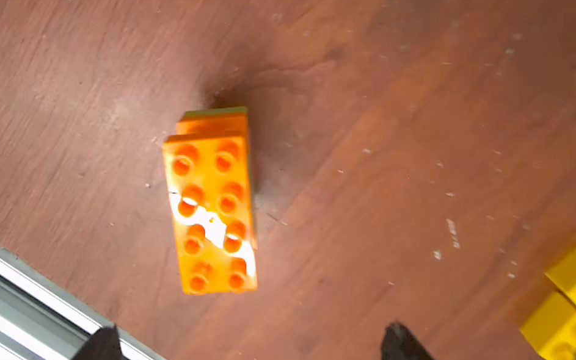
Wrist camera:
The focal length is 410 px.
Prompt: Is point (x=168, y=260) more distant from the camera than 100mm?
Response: yes

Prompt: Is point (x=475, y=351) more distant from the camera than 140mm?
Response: yes

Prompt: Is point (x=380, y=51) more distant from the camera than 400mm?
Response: no

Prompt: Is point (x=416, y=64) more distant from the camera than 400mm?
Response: no

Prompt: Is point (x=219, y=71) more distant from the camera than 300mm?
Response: no

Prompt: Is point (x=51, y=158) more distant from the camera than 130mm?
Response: yes

